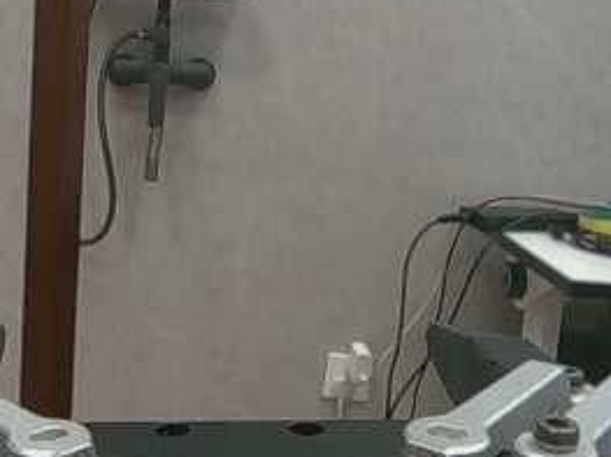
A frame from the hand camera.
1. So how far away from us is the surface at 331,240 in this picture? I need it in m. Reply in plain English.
The surface at 331,240 appears at a camera distance of 1.77 m.
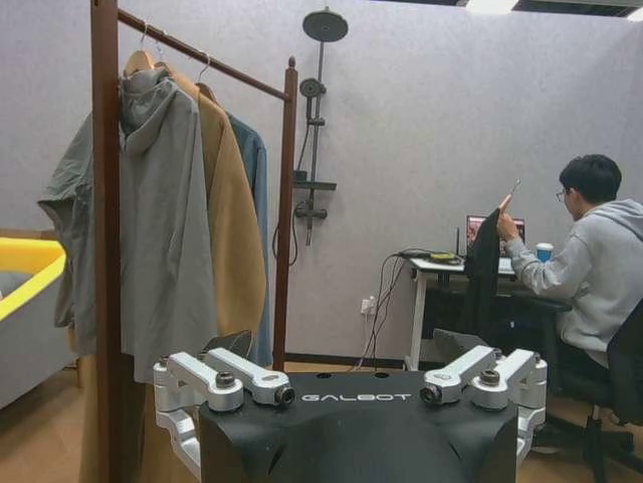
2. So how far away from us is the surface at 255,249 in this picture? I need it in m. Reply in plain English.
The surface at 255,249 appears at a camera distance of 0.91 m.
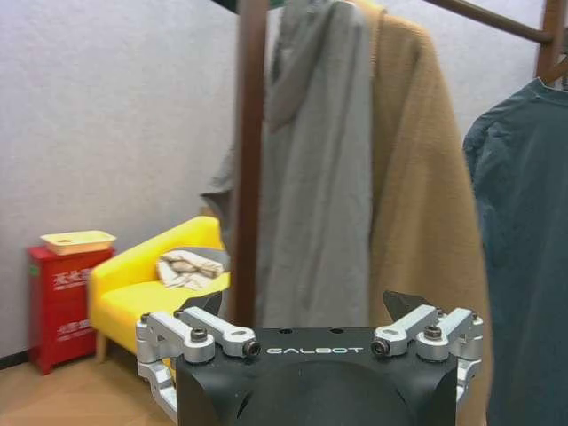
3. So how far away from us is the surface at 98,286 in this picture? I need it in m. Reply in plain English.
The surface at 98,286 appears at a camera distance of 1.56 m.
